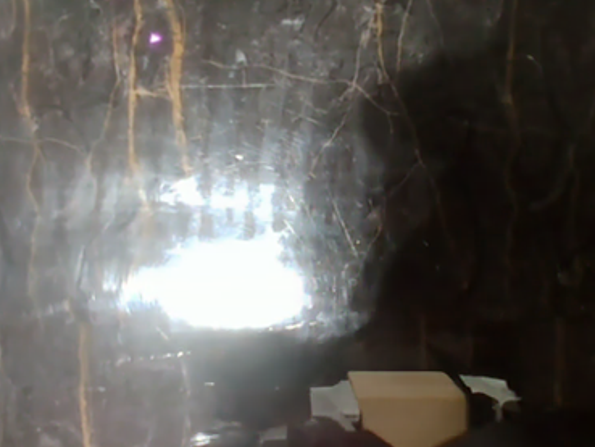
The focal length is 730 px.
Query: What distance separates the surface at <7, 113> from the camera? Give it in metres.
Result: 0.224 meters.
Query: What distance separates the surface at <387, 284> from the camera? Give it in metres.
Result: 0.225 meters.
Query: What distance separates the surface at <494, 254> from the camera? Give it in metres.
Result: 0.225 meters.
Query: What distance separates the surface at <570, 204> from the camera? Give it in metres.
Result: 0.224 meters.
